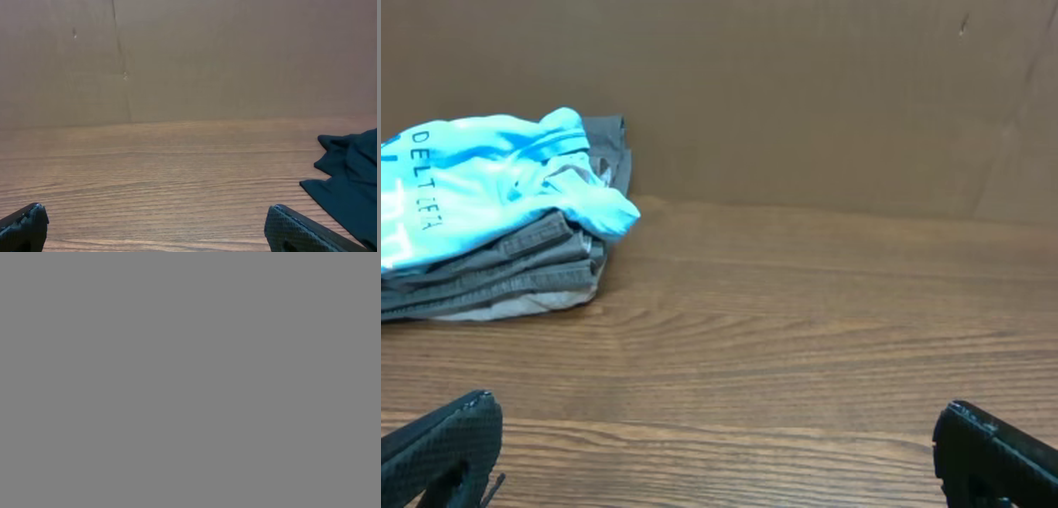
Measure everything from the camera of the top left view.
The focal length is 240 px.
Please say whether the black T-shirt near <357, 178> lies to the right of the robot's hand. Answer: Yes.
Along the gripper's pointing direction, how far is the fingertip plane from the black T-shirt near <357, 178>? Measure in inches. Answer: Moving straight along its axis, the tool tip reaches the level of the black T-shirt near <357, 178> after 8.7 in.
